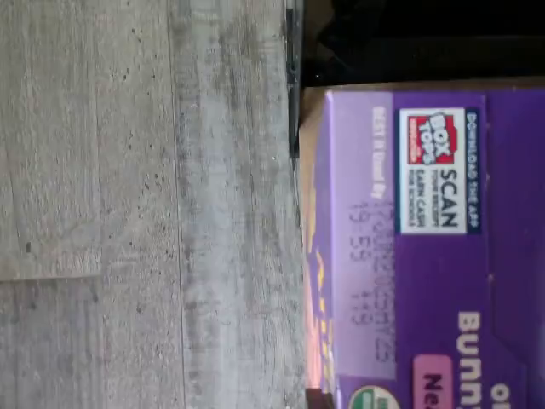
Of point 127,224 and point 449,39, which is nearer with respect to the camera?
point 449,39

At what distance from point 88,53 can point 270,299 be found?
22.6 cm

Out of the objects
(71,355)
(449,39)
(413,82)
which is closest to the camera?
(449,39)

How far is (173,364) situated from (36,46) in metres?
0.255

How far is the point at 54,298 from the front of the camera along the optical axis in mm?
376

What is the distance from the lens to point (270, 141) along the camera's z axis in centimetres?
38.0

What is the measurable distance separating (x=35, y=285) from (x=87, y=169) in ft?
0.300

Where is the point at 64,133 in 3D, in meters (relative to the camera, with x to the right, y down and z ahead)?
(-0.159, -0.059, 0.381)

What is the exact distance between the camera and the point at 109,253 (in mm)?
377

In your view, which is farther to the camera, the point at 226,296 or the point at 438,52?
the point at 226,296

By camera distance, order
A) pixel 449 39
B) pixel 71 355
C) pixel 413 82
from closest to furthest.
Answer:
pixel 449 39 < pixel 413 82 < pixel 71 355

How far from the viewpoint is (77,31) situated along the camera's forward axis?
1.257ft

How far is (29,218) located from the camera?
1.242 ft

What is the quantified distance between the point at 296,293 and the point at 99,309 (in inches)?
5.68

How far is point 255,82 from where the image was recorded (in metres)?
0.382

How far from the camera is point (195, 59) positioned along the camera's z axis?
0.382m

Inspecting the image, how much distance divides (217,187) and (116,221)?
0.257ft

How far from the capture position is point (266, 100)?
0.381 m

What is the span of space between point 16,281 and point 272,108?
0.741 ft

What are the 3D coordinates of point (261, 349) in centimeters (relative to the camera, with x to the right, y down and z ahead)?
(-1.3, 9.9, 37.5)

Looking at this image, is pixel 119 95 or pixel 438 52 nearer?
pixel 438 52

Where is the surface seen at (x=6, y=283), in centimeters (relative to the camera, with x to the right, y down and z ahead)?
(-19.9, 5.1, 37.7)

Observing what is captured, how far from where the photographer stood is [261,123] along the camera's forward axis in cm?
38.1
